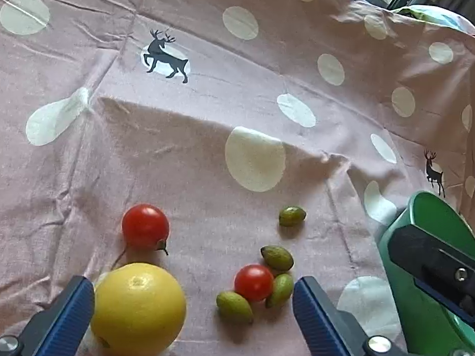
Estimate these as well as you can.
Q1. To decrease the gap between the stemmed red cherry tomato located at (146, 230) and the soft red tomato located at (254, 280) by moving only the stemmed red cherry tomato located at (146, 230), do I sweep it left or right in the image?
A1. right

Q2. Of left or right, which half of the picture contains the part of the green plastic bowl located at (435, 331)?
A2. right

Q3. Sorting the big round yellow citrus fruit located at (138, 317) and the soft red tomato located at (254, 280) by pixel x in ascending order, which comes first, the big round yellow citrus fruit located at (138, 317) or the soft red tomato located at (254, 280)?
A3. the big round yellow citrus fruit

